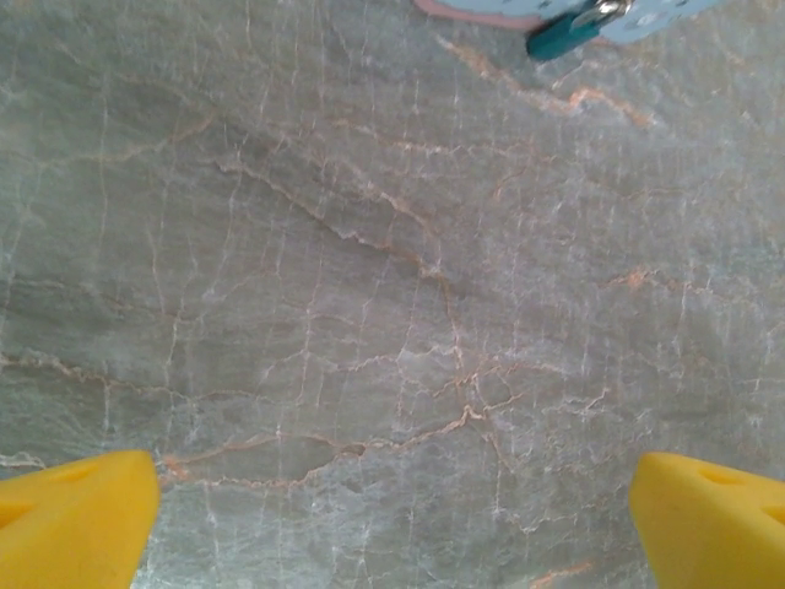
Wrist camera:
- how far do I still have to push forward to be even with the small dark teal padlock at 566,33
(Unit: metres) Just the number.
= 0.190
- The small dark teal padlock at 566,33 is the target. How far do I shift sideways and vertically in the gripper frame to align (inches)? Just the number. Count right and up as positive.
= [3.2, 3.3]
